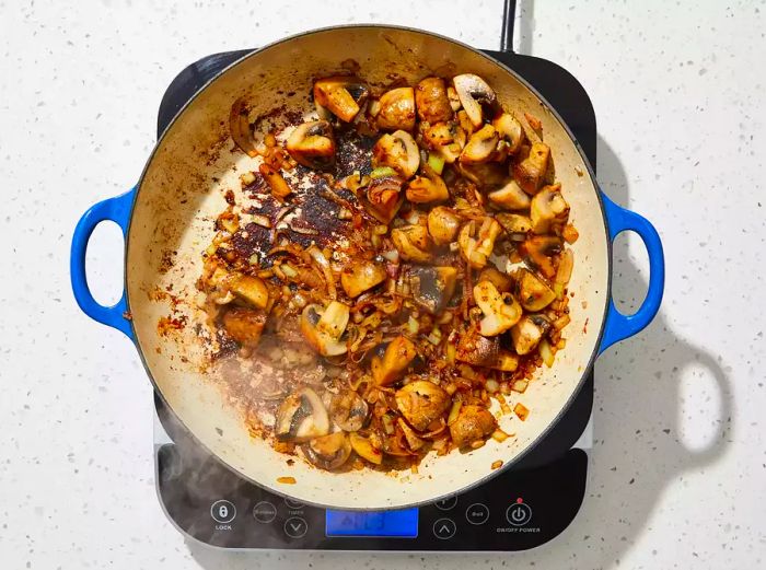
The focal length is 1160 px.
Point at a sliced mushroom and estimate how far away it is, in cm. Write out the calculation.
Pixel: (301, 417)
Edge pixels: (277, 437), (321, 400)
Size in pixels = sqrt((321 - 277)^2 + (437 - 400)^2) = 57 px
Physical size: about 3.7 cm
Depth = focal length * physical size / size in pixels = 1160 * 3.7 / 57 = 75.3 cm
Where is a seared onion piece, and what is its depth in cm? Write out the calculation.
Pixel: (242, 127)
Edge pixels: (235, 101), (248, 155)
Size in pixels = sqrt((248 - 235)^2 + (155 - 101)^2) = 56 px
Physical size: about 3.8 cm
Depth = focal length * physical size / size in pixels = 1160 * 3.8 / 56 = 78.7 cm
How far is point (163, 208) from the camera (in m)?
0.785
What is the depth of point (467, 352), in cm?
76.8
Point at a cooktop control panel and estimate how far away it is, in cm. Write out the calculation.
Pixel: (401, 530)
Edge pixels: (164, 507), (575, 513)
Size in pixels = sqrt((575 - 164)^2 + (513 - 507)^2) = 411 px
Physical size: about 27.2 cm
Depth = focal length * physical size / size in pixels = 1160 * 27.2 / 411 = 76.8 cm
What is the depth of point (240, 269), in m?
0.789
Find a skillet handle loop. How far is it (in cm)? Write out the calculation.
Pixel: (656, 275)
Edge pixels: (631, 335), (635, 212)
Size in pixels = sqrt((635 - 631)^2 + (335 - 212)^2) = 123 px
Physical size: about 7.6 cm
Depth = focal length * physical size / size in pixels = 1160 * 7.6 / 123 = 71.7 cm
